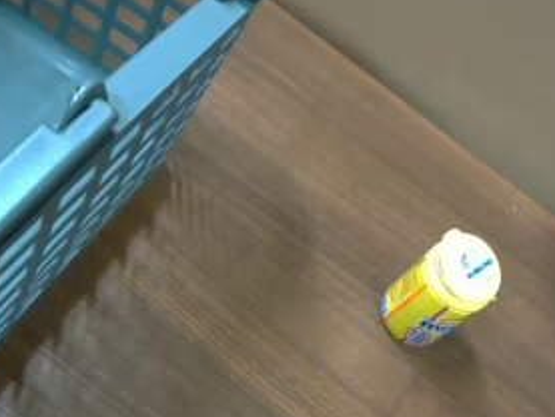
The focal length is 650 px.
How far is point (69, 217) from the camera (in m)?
0.306
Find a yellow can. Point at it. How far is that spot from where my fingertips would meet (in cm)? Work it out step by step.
Where the fingertips would meet: pixel (289, 389), depth ≈ 9.5 cm
Yellow can: pixel (447, 287), depth ≈ 46.7 cm
Forward = object depth - fingertip depth = 46.7 - 9.5 = 37.2 cm
Right of the fingertips ≈ 11.0 cm
Down from the fingertips ≈ 5.8 cm
Distance = √(forward² + right² + down²) = √(37.2² + 11.0² + 5.8²) = 39.2 cm
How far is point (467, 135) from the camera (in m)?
0.726
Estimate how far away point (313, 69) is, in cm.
69.8
